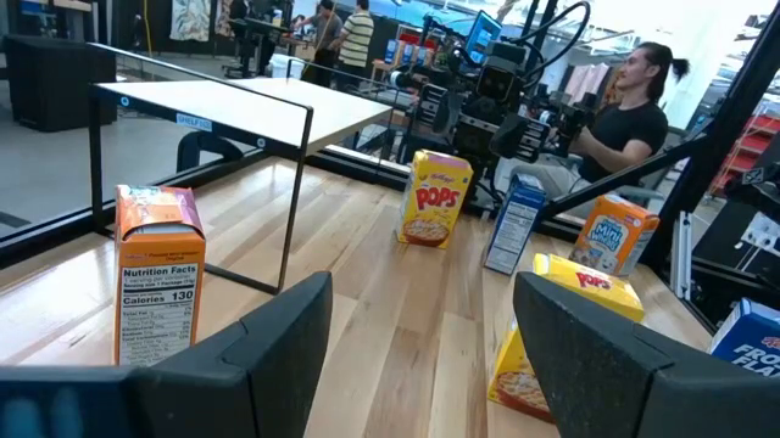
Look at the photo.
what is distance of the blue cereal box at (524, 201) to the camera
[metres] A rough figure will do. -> 0.50 metres
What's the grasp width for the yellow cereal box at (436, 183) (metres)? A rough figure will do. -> 0.08 metres
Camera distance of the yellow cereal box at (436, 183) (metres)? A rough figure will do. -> 0.52 metres
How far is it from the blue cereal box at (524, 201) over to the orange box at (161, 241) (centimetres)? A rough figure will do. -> 41 centimetres
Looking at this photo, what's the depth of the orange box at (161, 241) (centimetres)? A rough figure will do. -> 20 centimetres
